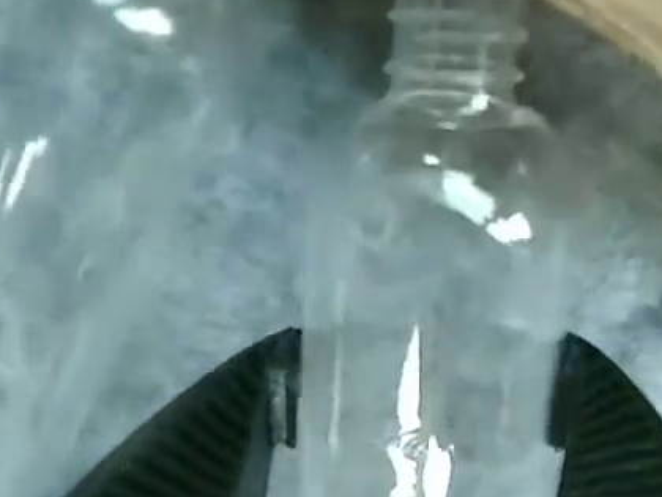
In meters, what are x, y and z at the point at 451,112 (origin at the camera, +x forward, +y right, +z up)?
(0.115, 0.020, 0.022)

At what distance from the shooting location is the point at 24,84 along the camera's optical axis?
0.399 ft

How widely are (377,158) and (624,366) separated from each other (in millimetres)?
63

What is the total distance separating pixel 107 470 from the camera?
0.298ft

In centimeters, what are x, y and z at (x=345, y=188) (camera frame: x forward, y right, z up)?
(12.3, 0.3, 1.0)

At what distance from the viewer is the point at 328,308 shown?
0.421ft

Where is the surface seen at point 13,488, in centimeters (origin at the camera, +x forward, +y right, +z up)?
(15.5, -6.6, -5.0)

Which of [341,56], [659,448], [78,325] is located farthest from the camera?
[78,325]

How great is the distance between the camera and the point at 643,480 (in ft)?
0.29

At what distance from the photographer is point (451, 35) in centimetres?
11.3

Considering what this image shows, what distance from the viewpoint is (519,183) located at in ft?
0.39

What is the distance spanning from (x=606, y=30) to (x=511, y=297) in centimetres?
4.7

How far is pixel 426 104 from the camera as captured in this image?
0.12m

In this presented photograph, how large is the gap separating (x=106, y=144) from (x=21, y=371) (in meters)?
0.05

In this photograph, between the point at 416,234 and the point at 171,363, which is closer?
the point at 416,234

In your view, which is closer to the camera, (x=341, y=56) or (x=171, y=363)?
(x=341, y=56)

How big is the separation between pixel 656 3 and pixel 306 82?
0.188 feet

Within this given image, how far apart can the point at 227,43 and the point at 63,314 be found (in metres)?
0.06

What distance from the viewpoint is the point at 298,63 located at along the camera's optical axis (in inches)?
4.62

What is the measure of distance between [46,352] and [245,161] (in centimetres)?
5.6

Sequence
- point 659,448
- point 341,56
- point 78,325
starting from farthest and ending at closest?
point 78,325 → point 341,56 → point 659,448

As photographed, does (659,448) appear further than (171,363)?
No

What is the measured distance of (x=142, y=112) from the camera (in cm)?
12.2
